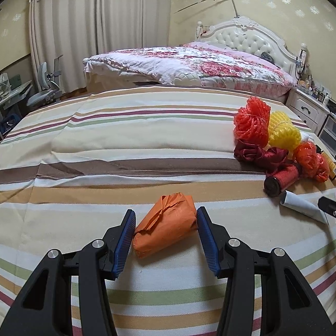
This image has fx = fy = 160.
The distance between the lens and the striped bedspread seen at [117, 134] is 21.2 cm.
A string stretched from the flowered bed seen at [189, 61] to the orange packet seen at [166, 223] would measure 71.1 cm.
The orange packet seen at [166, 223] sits 10.4 cm from the camera.
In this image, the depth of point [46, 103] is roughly 141.4 cm.
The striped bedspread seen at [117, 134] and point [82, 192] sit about 10.1 cm from each other.
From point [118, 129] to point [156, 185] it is 11.7 cm.
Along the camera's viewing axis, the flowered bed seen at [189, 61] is 58.8 cm out.
